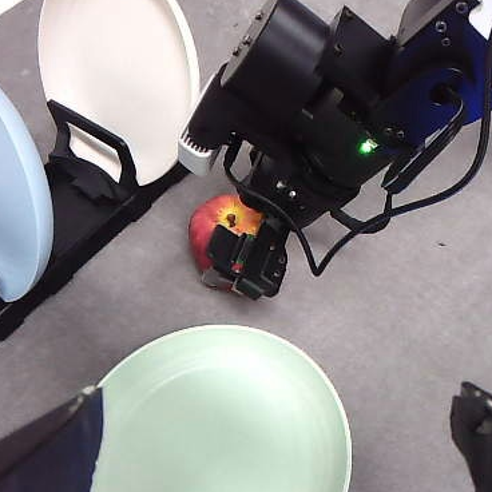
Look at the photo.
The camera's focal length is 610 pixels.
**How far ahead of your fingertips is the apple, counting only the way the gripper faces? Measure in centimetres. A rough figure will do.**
Approx. 37 centimeters

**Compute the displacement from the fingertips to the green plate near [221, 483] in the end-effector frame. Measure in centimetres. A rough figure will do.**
4 centimeters to the left; 21 centimeters down; 24 centimeters forward

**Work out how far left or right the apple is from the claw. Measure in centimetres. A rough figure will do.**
5 centimeters to the left

